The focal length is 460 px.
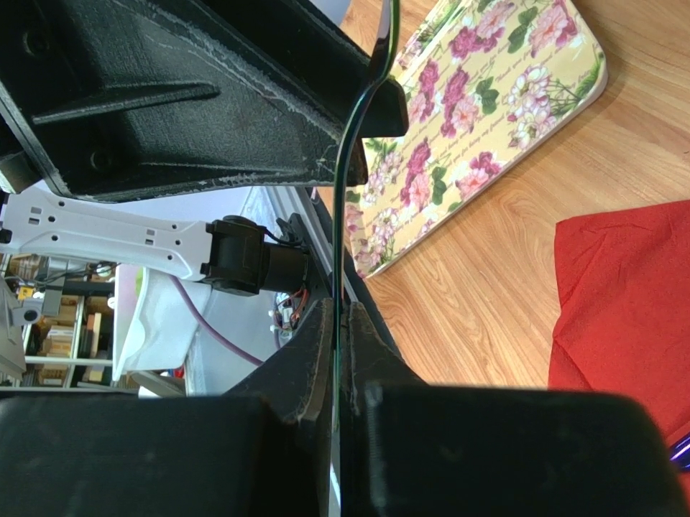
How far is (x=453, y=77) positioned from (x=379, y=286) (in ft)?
0.719

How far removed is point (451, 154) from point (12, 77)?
0.366 metres

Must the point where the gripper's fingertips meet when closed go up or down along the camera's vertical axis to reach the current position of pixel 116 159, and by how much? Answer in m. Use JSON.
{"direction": "up", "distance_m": 0.045}

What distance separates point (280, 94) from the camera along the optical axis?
0.318ft

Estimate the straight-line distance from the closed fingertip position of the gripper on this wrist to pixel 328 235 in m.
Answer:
0.482

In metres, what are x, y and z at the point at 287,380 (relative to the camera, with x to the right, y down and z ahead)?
(-0.010, 0.022, 0.083)

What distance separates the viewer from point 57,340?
416.5 cm

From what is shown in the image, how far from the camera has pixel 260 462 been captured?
0.038 meters

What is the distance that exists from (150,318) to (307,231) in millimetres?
474

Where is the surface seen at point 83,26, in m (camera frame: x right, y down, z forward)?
(-0.062, -0.055, 0.107)

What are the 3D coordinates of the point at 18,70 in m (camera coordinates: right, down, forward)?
(-0.076, -0.044, 0.105)

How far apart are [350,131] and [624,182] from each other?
0.849 feet

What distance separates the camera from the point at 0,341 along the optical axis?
76.7 cm

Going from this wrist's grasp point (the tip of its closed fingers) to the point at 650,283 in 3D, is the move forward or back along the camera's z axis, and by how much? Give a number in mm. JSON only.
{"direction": "forward", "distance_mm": 115}

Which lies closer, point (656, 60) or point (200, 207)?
point (656, 60)

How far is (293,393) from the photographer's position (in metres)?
0.076

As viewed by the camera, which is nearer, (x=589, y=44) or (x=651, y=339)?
(x=651, y=339)

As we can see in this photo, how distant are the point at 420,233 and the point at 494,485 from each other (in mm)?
416

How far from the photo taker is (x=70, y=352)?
13.737 feet

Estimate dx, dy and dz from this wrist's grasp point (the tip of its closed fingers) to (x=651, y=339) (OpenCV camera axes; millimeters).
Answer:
(175, 29, 110)

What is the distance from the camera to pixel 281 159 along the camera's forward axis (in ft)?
0.358

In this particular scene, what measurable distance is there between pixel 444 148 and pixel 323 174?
1.140ft

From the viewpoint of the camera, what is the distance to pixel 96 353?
425.3 centimetres

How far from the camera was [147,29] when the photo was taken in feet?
0.329

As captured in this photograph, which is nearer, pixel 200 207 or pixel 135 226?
pixel 135 226

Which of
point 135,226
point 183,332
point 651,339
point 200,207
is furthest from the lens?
point 183,332

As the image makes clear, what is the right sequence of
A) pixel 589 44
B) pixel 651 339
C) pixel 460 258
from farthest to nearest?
pixel 460 258 > pixel 589 44 > pixel 651 339
